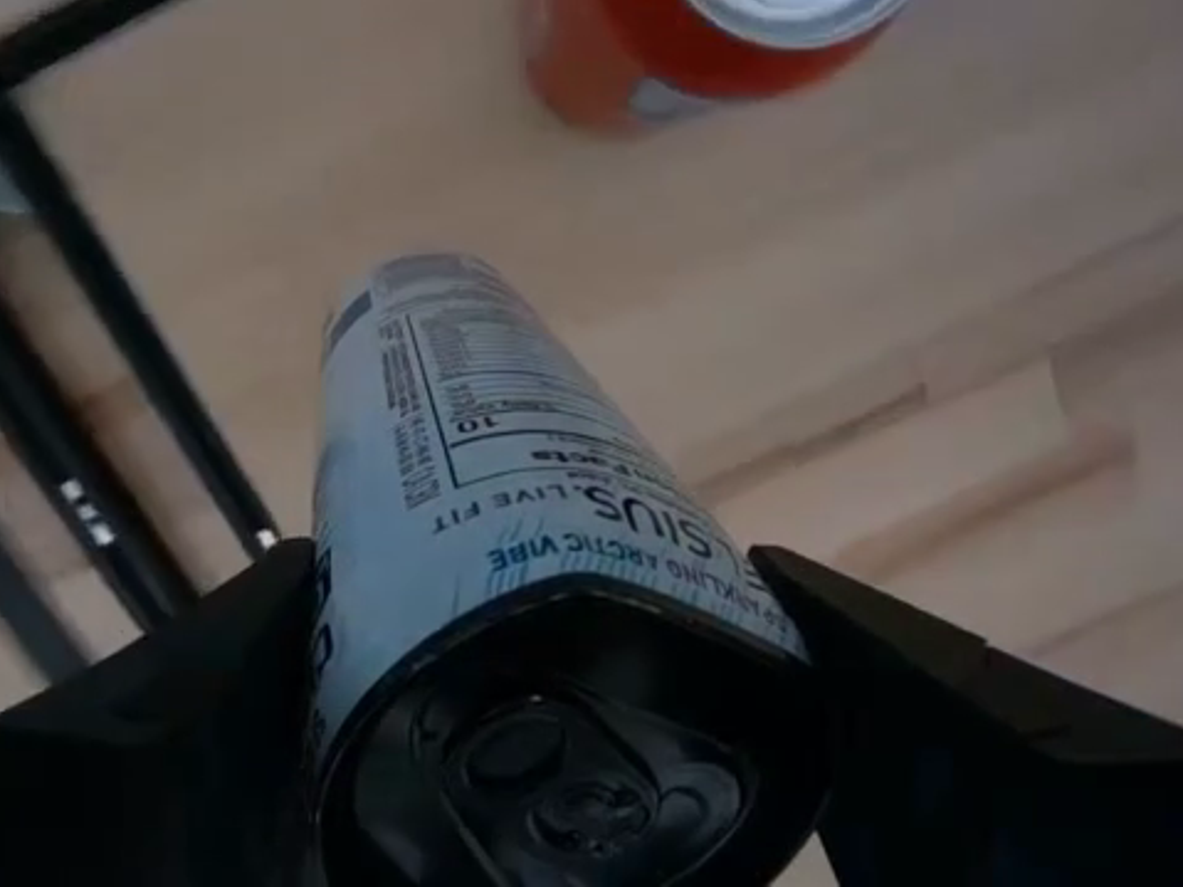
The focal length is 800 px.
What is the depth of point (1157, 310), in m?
0.327
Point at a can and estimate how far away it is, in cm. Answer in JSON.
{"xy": [517, 579], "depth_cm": 7.6}
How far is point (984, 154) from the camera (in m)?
0.259
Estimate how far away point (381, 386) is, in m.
0.122
